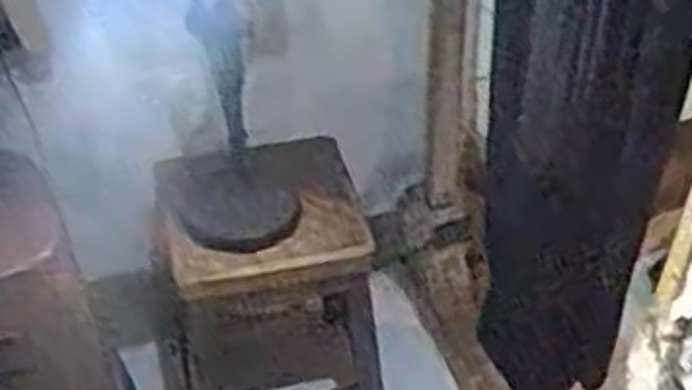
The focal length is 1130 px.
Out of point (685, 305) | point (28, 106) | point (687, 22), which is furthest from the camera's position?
point (28, 106)

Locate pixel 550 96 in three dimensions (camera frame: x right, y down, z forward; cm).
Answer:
(34.7, -16.7, 190.7)

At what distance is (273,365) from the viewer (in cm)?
187.0

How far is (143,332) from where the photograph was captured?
185.5 cm

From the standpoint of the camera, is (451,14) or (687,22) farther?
(451,14)

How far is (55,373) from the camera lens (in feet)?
6.073

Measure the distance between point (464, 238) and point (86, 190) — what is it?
784 millimetres

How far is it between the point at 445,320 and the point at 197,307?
597 millimetres

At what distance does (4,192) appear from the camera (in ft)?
5.576

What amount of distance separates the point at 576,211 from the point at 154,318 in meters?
0.756

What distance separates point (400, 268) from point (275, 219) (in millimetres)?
618

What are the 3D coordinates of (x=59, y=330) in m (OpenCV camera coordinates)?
(-0.452, 0.216, 1.828)

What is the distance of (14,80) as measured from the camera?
65.58 inches

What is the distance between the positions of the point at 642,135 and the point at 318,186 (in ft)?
1.704

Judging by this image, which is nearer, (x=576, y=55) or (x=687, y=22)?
(x=687, y=22)

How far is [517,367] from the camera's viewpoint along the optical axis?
6.685ft

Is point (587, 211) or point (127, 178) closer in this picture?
point (127, 178)

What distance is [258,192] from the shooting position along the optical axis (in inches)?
69.45

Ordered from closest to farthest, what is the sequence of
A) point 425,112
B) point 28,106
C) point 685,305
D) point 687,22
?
point 685,305
point 687,22
point 28,106
point 425,112

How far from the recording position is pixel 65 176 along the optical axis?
5.681 ft

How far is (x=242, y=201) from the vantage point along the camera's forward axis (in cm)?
177.0

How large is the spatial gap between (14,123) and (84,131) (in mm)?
98

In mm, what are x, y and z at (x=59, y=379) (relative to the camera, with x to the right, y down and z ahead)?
(-461, 298, 1858)
